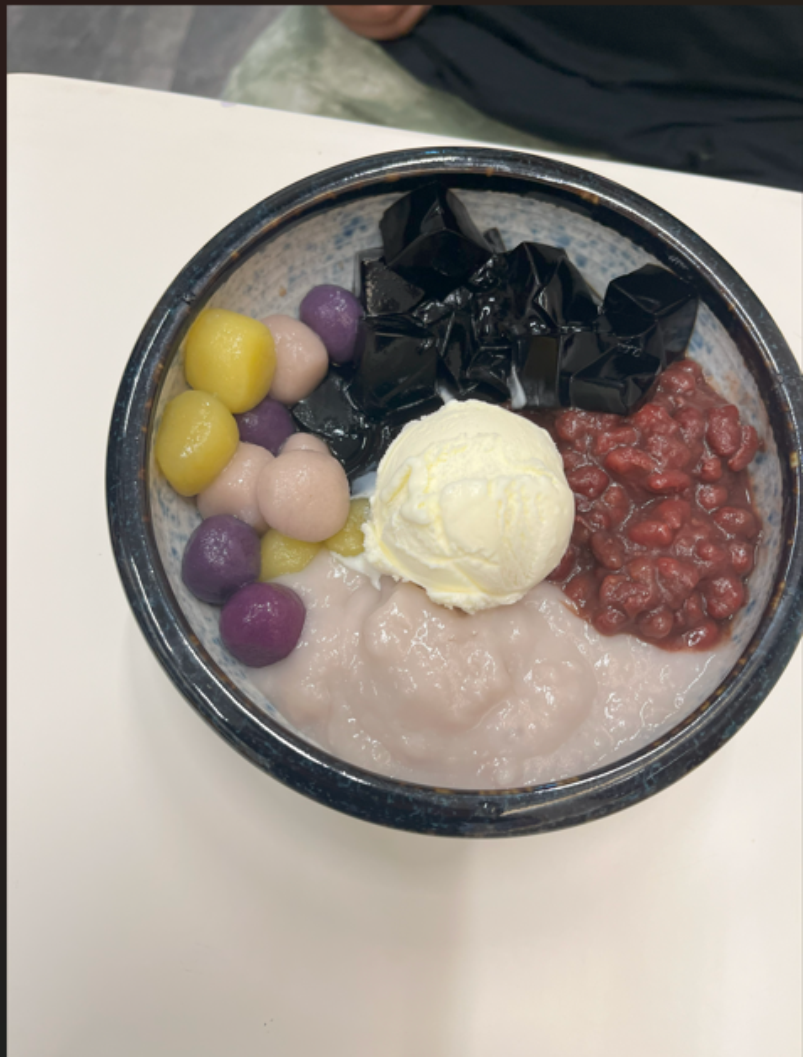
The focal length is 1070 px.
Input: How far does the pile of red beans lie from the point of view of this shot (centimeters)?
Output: 28.1
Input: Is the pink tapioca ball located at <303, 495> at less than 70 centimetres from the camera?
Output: yes
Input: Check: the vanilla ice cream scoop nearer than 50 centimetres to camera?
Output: yes
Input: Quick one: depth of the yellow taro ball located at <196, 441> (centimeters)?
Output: 25.9
